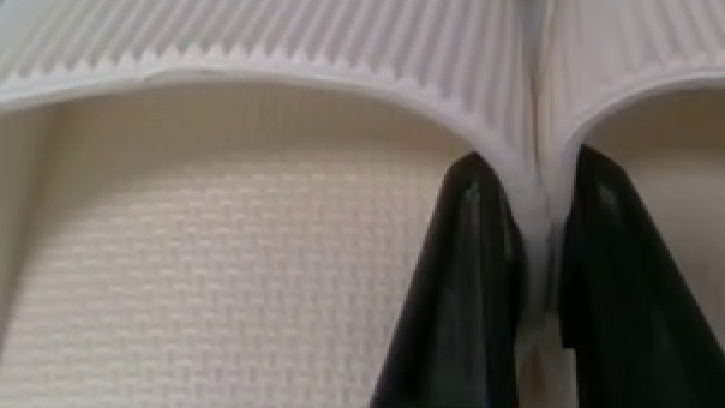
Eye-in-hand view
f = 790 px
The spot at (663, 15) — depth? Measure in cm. 12.3 centimetres, roughly.
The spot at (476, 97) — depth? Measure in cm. 11.4 centimetres, roughly.
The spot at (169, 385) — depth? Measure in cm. 13.7 centimetres, roughly.
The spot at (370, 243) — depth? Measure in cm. 14.5 centimetres, roughly.
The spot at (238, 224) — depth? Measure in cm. 15.0 centimetres, roughly.
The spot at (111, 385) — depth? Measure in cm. 13.9 centimetres, roughly.
